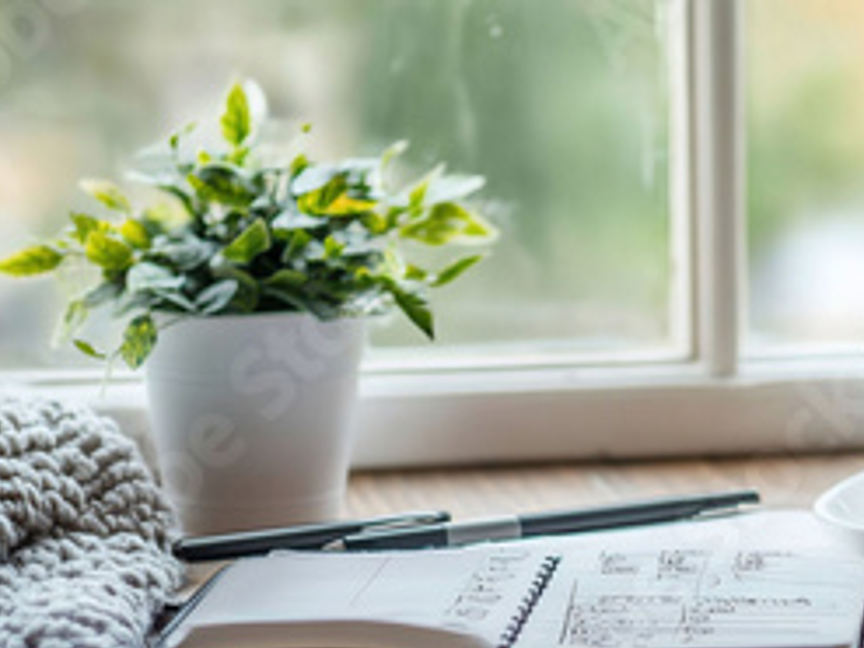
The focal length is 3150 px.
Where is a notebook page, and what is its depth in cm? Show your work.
Location: (379, 590)
Edge pixels: (204, 597), (533, 583)
Apparent size = sqrt((533 - 204)^2 + (597 - 583)^2) = 329 px
True size: about 11.2 cm
Depth = focal length * true size / apparent size = 3150 * 11.2 / 329 = 107.2 cm
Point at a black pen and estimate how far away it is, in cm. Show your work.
Location: (550, 523)
Edge pixels: (344, 544), (757, 499)
Apparent size = sqrt((757 - 344)^2 + (544 - 499)^2) = 415 px
True size: about 15.5 cm
Depth = focal length * true size / apparent size = 3150 * 15.5 / 415 = 117.7 cm
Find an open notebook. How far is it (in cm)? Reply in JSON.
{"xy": [550, 611], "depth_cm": 106.5}
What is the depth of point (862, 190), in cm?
138.0
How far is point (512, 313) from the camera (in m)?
1.35
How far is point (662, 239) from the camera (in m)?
1.36
